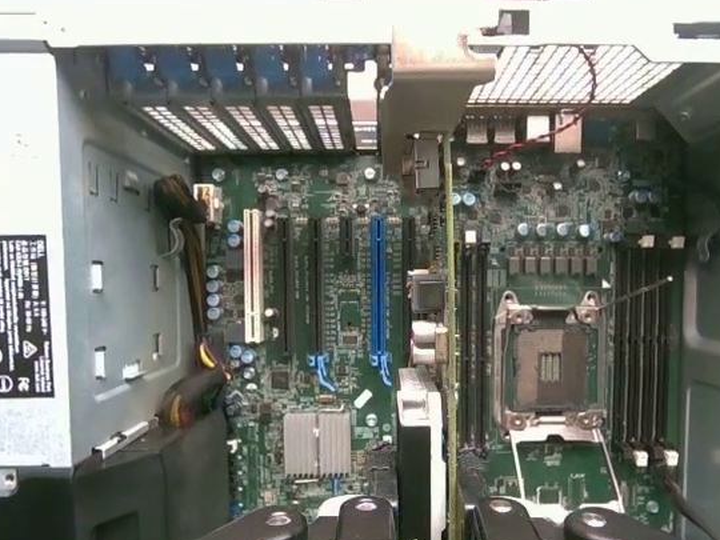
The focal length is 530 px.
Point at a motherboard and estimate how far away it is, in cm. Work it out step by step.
Position in the image: (327, 263)
Edges: (208, 311), (679, 325)
Apparent span = sqrt((679 - 208)^2 + (325 - 311)^2) = 471 px
Real span ≈ 31.7 cm
Distance = focal length * real span / apparent span = 530 * 31.7 / 471 = 35.7 cm
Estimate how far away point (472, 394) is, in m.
0.354
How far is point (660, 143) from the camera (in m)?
0.350
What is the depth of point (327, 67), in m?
0.229
